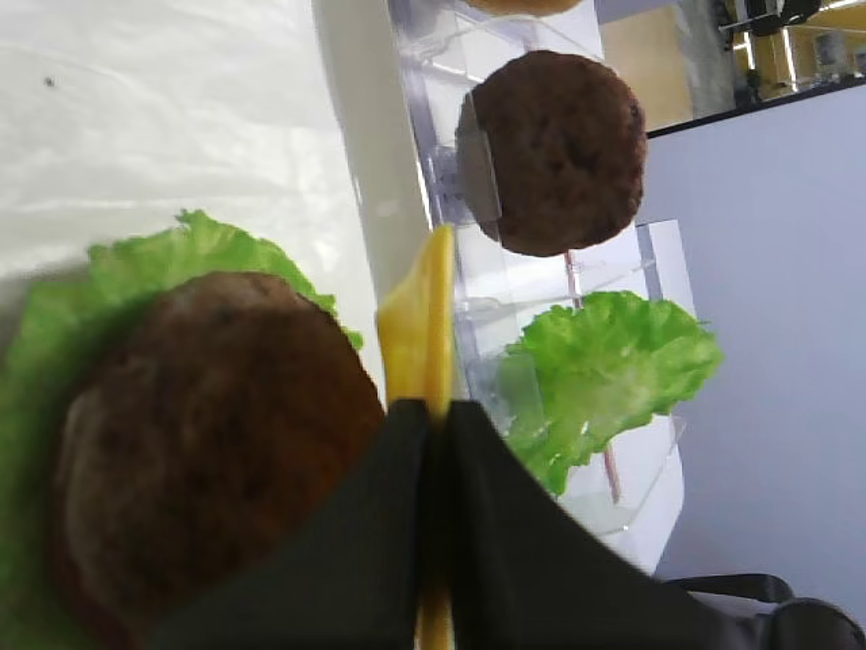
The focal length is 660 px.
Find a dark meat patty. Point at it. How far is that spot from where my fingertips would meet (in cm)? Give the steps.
Where the fingertips would meet: at (440, 446), depth ≈ 12.1 cm
Dark meat patty: at (203, 434), depth ≈ 12.8 cm
Forward = object depth - fingertip depth = 12.8 - 12.1 = 0.7 cm
Right of the fingertips ≈ -4.5 cm
Down from the fingertips ≈ -0.1 cm
Total distance = √(forward² + right² + down²) = √(0.7² + (-4.5)² + (-0.1)²) = 4.6 cm
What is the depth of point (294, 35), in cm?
23.5
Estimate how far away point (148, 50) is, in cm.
18.3
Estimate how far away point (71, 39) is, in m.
0.164
